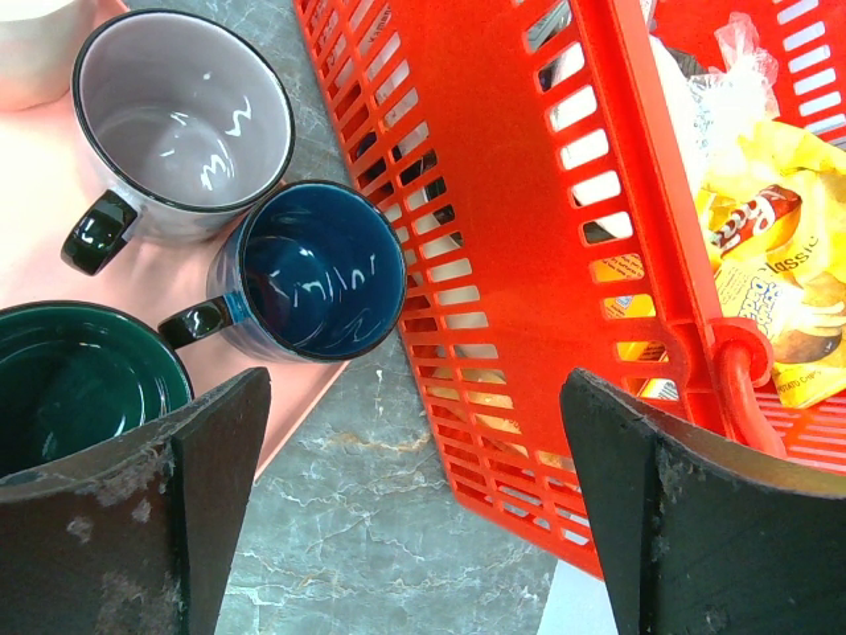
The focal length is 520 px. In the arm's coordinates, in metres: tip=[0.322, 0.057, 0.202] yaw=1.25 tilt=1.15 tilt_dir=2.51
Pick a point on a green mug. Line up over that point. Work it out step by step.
Green mug: at (86, 373)
Spot straight below the gripper: (234, 397)
Offset right in the image ≈ -0.075 m
Offset up in the image ≈ 0.011 m
Image right, in the arm's axes = (cos(yaw), sin(yaw)) = (cos(1.25), sin(1.25)) = (0.315, 0.949)
Image up, in the arm's axes = (-sin(yaw), cos(yaw)) = (-0.949, 0.315)
Move = offset right × image right + offset up × image up = -0.075 × (0.315, 0.949) + 0.011 × (-0.949, 0.315) = (-0.034, -0.068) m
New position = tip + move = (0.322, 0.057) + (-0.034, -0.068) = (0.288, -0.011) m
Length of the move = √((-0.034)² + (-0.068)²) = 0.076 m
Lined up before moving (within 0.02 m)? 0.076 ≥ 0.02, so no
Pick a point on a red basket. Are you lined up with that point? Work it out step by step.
Red basket: at (439, 102)
Spot straight below the gripper: (234, 397)
Offset right in the image ≈ 0.055 m
Offset up in the image ≈ 0.138 m
Image right, in the arm's axes = (cos(yaw), sin(yaw)) = (cos(1.25), sin(1.25)) = (0.315, 0.949)
Image up, in the arm's axes = (-sin(yaw), cos(yaw)) = (-0.949, 0.315)
Move = offset right × image right + offset up × image up = 0.055 × (0.315, 0.949) + 0.138 × (-0.949, 0.315) = (-0.114, 0.096) m
New position = tip + move = (0.322, 0.057) + (-0.114, 0.096) = (0.208, 0.153) m
Length of the move = √((-0.114)² + 0.096²) = 0.149 m
Lined up (within 0.02 m)? 0.149 ≥ 0.02, so no
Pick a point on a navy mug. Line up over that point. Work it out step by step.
Navy mug: at (307, 281)
Spot straight below the gripper: (234, 397)
Offset right in the image ≈ 0.039 m
Offset up in the image ≈ 0.073 m
Image right, in the arm's axes = (cos(yaw), sin(yaw)) = (cos(1.25), sin(1.25)) = (0.315, 0.949)
Image up, in the arm's axes = (-sin(yaw), cos(yaw)) = (-0.949, 0.315)
Move = offset right × image right + offset up × image up = 0.039 × (0.315, 0.949) + 0.073 × (-0.949, 0.315) = (-0.057, 0.060) m
New position = tip + move = (0.322, 0.057) + (-0.057, 0.060) = (0.265, 0.117) m
Length of the move = √((-0.057)² + 0.060²) = 0.083 m
Lined up before moving (within 0.02 m)? 0.083 ≥ 0.02, so no
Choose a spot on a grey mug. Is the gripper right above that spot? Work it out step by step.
Grey mug: at (187, 118)
Spot straight below the gripper: (234, 397)
Offset right in the image ≈ -0.041 m
Offset up in the image ≈ 0.151 m
Image right, in the arm's axes = (cos(yaw), sin(yaw)) = (cos(1.25), sin(1.25)) = (0.315, 0.949)
Image up, in the arm's axes = (-sin(yaw), cos(yaw)) = (-0.949, 0.315)
Move = offset right × image right + offset up × image up = -0.041 × (0.315, 0.949) + 0.151 × (-0.949, 0.315) = (-0.156, 0.009) m
New position = tip + move = (0.322, 0.057) + (-0.156, 0.009) = (0.166, 0.066) m
Length of the move = √((-0.156)² + 0.009²) = 0.156 m
Lined up (within 0.02 m)? 0.156 ≥ 0.02, so no
